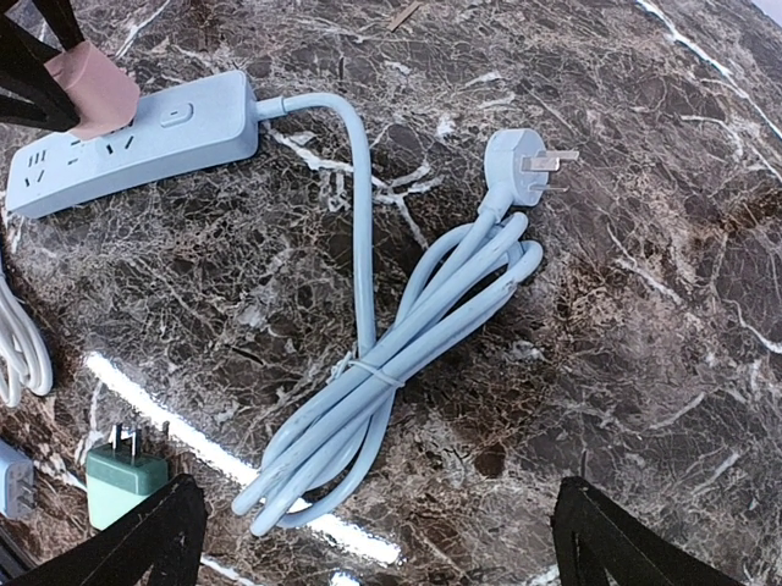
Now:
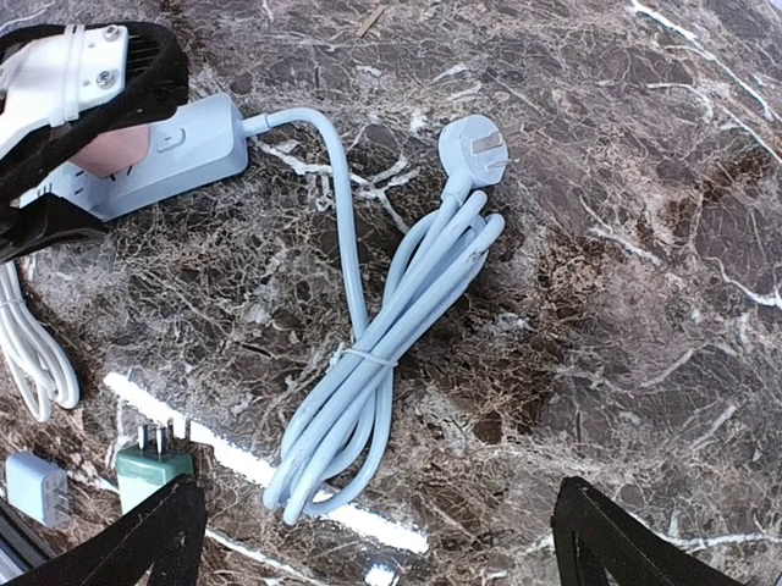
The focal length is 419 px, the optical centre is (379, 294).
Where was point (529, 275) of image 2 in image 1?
[548, 302]
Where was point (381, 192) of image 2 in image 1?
[400, 198]
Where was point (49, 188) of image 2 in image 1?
[42, 156]
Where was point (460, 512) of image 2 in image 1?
[451, 546]
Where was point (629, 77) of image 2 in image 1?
[664, 106]
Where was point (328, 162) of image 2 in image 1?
[345, 160]
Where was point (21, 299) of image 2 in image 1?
[1, 273]
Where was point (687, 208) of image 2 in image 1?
[711, 247]
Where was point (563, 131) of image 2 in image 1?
[595, 154]
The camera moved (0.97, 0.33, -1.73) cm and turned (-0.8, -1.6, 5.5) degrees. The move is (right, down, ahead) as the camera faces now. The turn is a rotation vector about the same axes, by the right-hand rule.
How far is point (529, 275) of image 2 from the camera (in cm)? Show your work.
Same point in image 1: (548, 302)
Lens distortion: too large to triangulate
Depth by eye ≈ 20.7 cm
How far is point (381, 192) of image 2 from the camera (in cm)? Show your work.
Same point in image 1: (400, 198)
Lens distortion: small
Corrected for the turn = (400, 198) rotated by (0.8, 1.6, -5.5) degrees = (402, 190)
Parallax in x = 402 - 381 = 21 px
Pixels from centre = 402 - 379 = 23 px
Depth = (focal length * move right - pixels from centre * move ahead) / parallax = (419 * 0.97 - 23 * (-1.73)) / 21 = (406.43 - (-39.79)) / 21 = 446.22 / 21 = 21.2 cm
